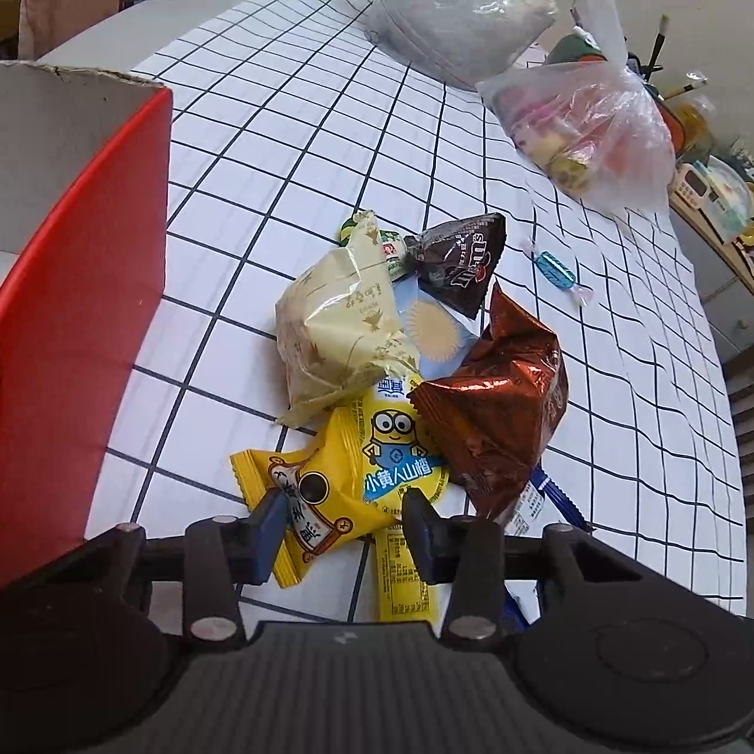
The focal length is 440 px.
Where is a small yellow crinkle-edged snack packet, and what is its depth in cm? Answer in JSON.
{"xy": [340, 339], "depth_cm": 15.1}
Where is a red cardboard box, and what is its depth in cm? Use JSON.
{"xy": [22, 190], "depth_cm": 13.6}
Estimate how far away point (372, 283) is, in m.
0.162
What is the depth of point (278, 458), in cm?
17.9
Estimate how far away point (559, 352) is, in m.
0.188
